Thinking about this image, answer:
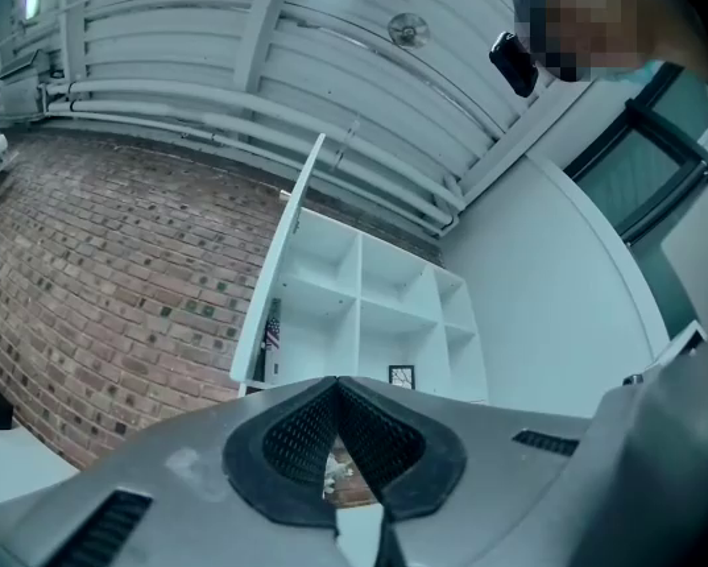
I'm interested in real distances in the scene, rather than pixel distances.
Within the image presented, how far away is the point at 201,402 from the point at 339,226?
839mm

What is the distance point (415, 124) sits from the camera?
4.111 ft

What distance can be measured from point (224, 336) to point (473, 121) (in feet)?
6.982

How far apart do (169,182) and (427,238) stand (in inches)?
79.55

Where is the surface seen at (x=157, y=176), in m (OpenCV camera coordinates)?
(-1.126, -0.634, 0.745)

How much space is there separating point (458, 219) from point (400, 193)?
1.894 feet

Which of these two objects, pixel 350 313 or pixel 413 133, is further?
pixel 413 133

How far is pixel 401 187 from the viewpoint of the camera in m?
1.295

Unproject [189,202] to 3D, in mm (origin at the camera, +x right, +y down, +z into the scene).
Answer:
(-859, -432, 796)

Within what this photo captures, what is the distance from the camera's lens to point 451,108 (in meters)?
1.133

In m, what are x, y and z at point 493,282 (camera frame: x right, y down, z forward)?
(0.995, -0.001, 1.287)

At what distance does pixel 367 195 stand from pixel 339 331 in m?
1.059

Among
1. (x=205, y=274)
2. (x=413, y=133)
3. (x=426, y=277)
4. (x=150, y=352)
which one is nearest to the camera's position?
(x=150, y=352)

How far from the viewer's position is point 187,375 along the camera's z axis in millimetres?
513

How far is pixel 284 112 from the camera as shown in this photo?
0.868 meters

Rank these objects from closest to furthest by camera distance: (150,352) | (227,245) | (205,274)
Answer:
(150,352), (205,274), (227,245)

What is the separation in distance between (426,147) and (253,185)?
1355 millimetres

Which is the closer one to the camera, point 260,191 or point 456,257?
point 260,191

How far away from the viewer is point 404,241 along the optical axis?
5.135ft

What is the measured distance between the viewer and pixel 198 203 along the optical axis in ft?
2.701

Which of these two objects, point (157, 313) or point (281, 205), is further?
point (281, 205)

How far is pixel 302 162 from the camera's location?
3.872 ft

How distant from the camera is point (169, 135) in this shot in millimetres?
862
